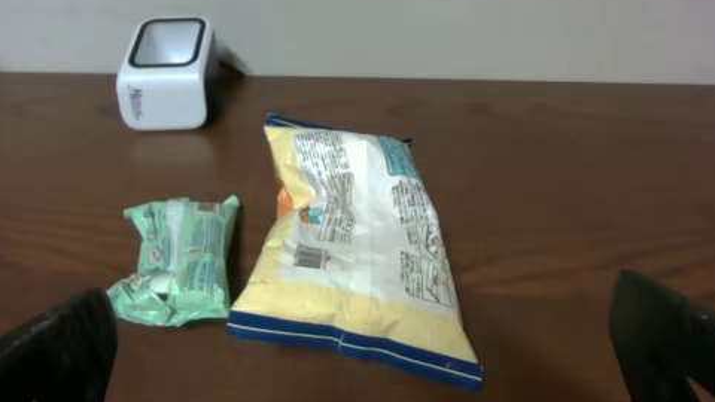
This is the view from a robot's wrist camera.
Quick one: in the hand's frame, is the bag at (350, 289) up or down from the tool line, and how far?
The up/down move of the end effector in its own frame that lines it up with the bag at (350, 289) is 0.096 meters down.
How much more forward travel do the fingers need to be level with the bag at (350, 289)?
The bag at (350, 289): 0.122 meters.
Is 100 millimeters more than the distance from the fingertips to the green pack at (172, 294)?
no
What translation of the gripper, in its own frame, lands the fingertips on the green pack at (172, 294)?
You'd move 0.104 meters left, 0.120 meters down and 0.144 meters forward.
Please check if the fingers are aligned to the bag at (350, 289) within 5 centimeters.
no
